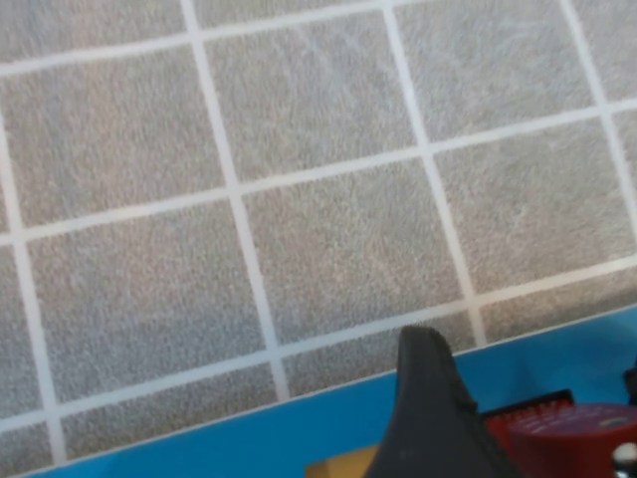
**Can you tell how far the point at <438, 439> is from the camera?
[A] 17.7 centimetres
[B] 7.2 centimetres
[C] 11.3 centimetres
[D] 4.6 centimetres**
B

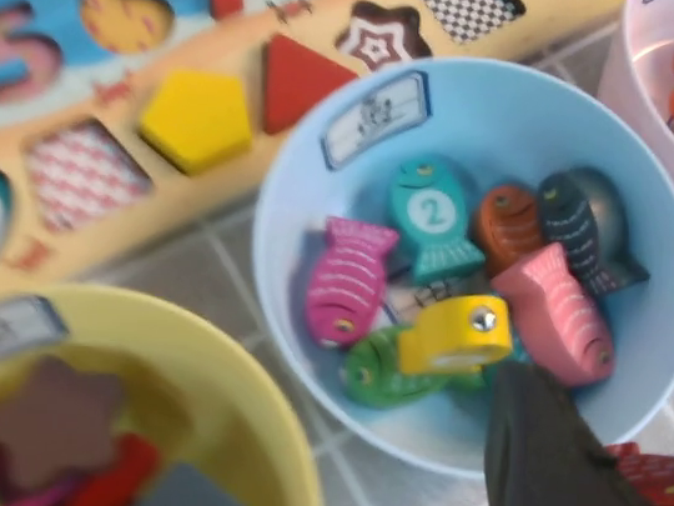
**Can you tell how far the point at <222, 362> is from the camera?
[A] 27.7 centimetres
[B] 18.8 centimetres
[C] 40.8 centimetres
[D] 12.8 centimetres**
B

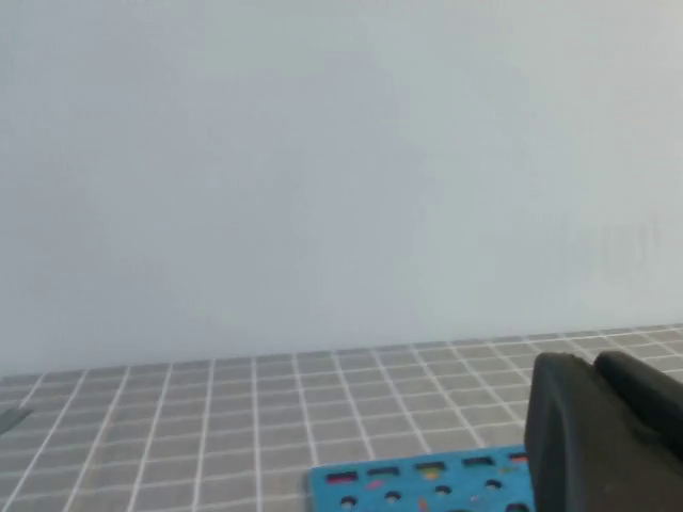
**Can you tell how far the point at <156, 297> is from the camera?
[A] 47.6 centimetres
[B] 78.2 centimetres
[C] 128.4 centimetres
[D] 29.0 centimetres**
B

